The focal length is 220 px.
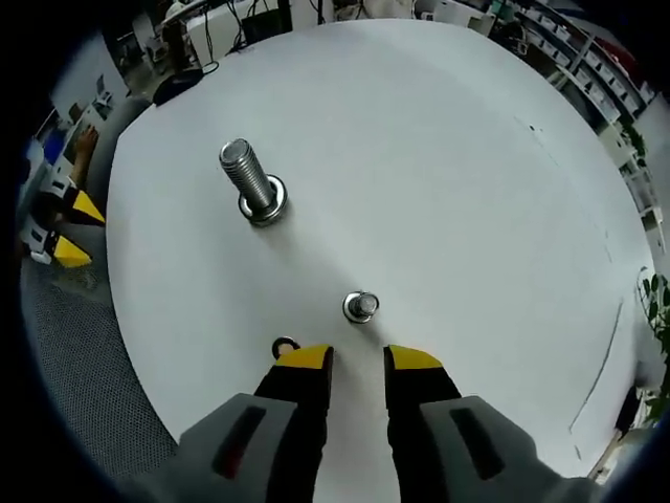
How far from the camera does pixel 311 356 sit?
9.2 cm

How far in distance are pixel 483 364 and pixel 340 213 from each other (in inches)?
6.27

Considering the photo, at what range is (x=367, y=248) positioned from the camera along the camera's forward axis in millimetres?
152

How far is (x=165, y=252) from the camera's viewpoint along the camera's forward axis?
0.479 ft

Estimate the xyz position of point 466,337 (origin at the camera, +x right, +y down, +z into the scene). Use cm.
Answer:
(8.6, 6.3, 13.5)

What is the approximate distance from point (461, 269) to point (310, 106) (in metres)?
0.212

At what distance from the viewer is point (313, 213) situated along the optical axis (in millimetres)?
158

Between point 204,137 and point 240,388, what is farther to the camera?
point 204,137

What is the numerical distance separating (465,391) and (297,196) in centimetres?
19.7

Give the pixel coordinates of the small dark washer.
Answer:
[285,348]

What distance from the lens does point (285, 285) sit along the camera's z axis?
143mm

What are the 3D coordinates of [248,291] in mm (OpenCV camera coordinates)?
(-69, 28, 140)

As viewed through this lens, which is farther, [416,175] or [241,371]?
[416,175]

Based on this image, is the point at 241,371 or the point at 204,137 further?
the point at 204,137

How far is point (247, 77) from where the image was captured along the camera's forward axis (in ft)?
0.726

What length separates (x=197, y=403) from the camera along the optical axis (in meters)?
0.112

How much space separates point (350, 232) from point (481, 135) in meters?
0.196

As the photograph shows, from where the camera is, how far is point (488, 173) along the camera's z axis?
6.99 inches

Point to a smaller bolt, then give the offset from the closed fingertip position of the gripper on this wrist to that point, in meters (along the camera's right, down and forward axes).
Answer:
[361,306], offset (-0.006, -0.034, -0.044)
